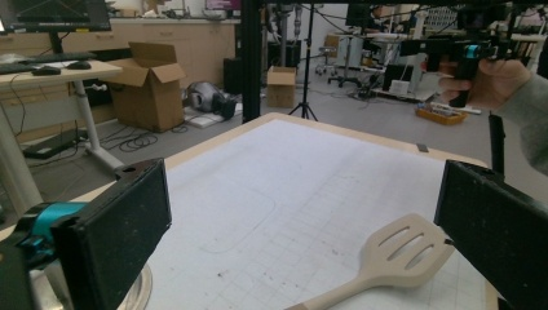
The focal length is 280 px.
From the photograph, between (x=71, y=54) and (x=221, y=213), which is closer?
(x=221, y=213)

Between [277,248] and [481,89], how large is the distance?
0.383 metres

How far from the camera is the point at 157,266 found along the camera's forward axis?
0.329 meters

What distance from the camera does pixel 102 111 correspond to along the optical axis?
2462 mm

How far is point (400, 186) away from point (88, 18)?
5.130 ft

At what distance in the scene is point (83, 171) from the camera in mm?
1726

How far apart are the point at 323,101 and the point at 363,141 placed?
277.0 centimetres

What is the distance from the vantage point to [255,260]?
344 millimetres

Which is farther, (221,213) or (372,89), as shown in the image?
(372,89)

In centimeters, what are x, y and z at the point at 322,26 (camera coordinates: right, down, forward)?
(79.2, -211.5, 460.0)

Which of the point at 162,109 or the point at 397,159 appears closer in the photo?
the point at 397,159

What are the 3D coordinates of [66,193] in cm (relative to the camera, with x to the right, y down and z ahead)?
(-112.9, 20.8, 151.3)

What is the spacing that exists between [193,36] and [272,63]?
1.211 m

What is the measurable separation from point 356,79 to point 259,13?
9.421 ft

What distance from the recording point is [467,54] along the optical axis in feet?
1.192

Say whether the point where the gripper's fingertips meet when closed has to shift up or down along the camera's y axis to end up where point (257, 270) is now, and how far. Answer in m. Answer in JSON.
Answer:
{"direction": "down", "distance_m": 0.129}

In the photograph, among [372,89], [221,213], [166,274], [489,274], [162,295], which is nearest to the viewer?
[489,274]

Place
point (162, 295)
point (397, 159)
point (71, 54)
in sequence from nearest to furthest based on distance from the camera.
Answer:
1. point (162, 295)
2. point (397, 159)
3. point (71, 54)

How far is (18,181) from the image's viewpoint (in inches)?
55.37

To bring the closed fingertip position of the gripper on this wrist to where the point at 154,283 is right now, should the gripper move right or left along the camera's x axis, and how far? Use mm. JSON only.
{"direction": "left", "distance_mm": 143}

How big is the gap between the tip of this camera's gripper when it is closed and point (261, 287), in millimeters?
242

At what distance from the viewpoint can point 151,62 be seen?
2.384m

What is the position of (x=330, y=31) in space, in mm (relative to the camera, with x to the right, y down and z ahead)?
(921, -2033, 4607)

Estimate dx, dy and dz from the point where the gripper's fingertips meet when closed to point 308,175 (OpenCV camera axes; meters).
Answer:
(0.055, 0.031, 0.419)

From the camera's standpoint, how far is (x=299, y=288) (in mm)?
310

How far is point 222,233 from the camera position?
1.262ft

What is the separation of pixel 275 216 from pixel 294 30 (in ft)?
13.304
